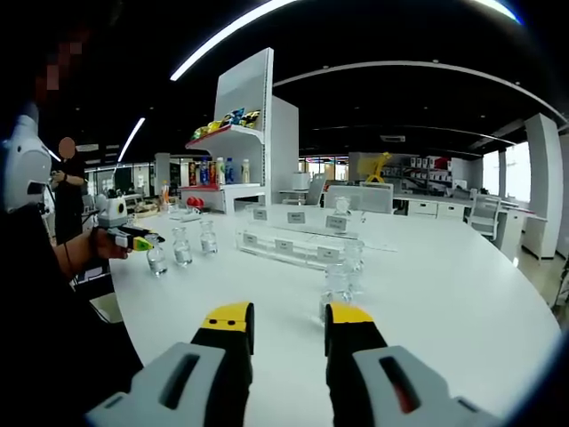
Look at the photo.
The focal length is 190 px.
how far is it pixel (309, 241) to pixel (324, 363)
Give it in centimetres.
29.0
Judge whether pixel (324, 363) lies more than 11 centimeters away from the camera.
Yes.
How far is pixel (263, 223) from pixel (258, 349)? Give it in centimetres.
37.7
How far apart, point to point, are pixel (205, 135) and pixel (193, 68)? Give it in centimetres.
215.4
Does pixel (384, 307) sit beyond the 40 centimeters mark from the camera?
No.
Could you estimate how far pixel (309, 241) is from the camera? Give it in centimetres.
43.2
Please tell me the depth of pixel (193, 68) as seen from the camera. Give it in centimetres.
198.5
